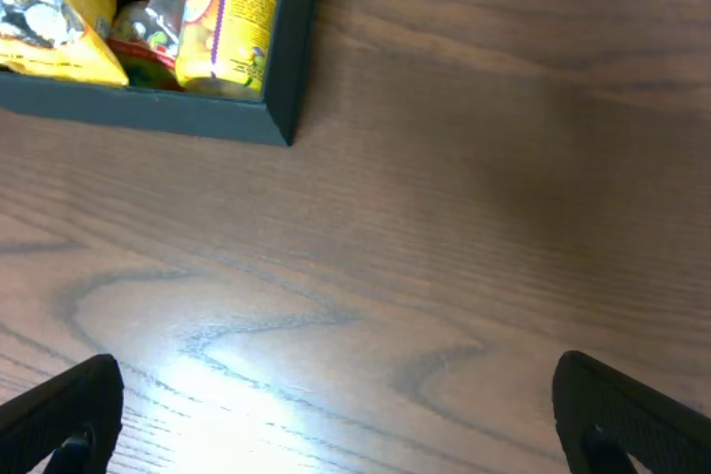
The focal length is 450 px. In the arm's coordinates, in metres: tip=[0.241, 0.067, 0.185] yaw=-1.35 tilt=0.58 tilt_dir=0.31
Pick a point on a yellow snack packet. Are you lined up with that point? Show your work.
Yellow snack packet: at (25, 25)
Where the gripper would land: (350, 325)
Error right in the image ≈ -0.175 m
Error up in the image ≈ 0.163 m
Image right, in the arm's axes = (cos(yaw), sin(yaw)) = (cos(-1.35), sin(-1.35)) = (0.219, -0.976)
Image up, in the arm's axes = (-sin(yaw), cos(yaw)) = (0.976, 0.219)
Move = error right × image right + error up × image up = -0.175 × (0.219, -0.976) + 0.163 × (0.976, 0.219) = (0.121, 0.206) m
Target = tip + move = (0.241, 0.067) + (0.121, 0.206) = (0.362, 0.273) m
Length of the move = √(0.121² + 0.206²) = 0.239 m
Lined up (within 0.02 m)? 0.239 ≥ 0.02, so no
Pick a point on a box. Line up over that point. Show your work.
Box: at (125, 107)
Where the gripper would land: (350, 325)
Error right in the image ≈ -0.133 m
Error up in the image ≈ 0.128 m
Image right, in the arm's axes = (cos(yaw), sin(yaw)) = (cos(-1.35), sin(-1.35)) = (0.219, -0.976)
Image up, in the arm's axes = (-sin(yaw), cos(yaw)) = (0.976, 0.219)
Move = error right × image right + error up × image up = -0.133 × (0.219, -0.976) + 0.128 × (0.976, 0.219) = (0.096, 0.158) m
Target = tip + move = (0.241, 0.067) + (0.096, 0.158) = (0.337, 0.225) m
Length of the move = √(0.096² + 0.158²) = 0.185 m
Already lined up (within 0.02 m)? 0.185 ≥ 0.02, so no
